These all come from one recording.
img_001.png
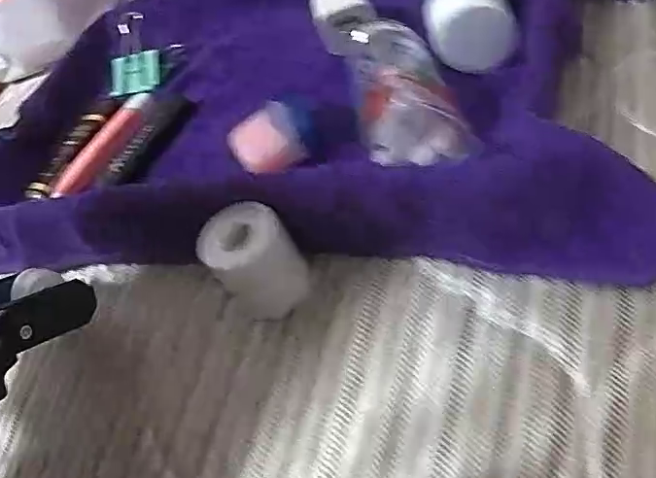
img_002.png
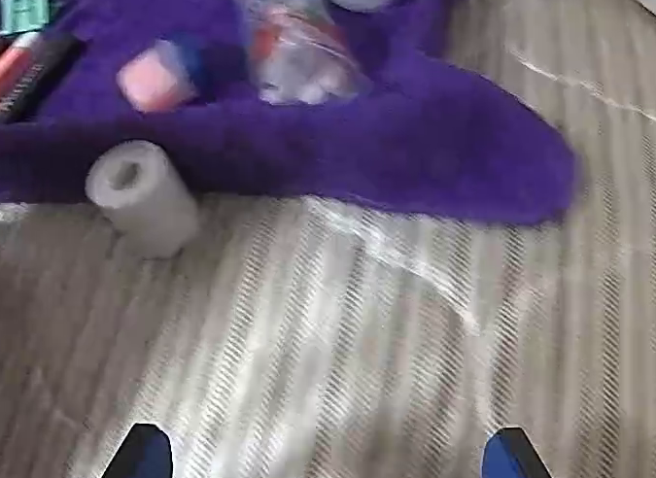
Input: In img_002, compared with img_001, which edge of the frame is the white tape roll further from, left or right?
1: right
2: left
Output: 1: right
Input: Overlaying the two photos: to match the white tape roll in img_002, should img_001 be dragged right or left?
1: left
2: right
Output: 1: left
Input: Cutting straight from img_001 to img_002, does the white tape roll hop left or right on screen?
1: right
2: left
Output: 2: left
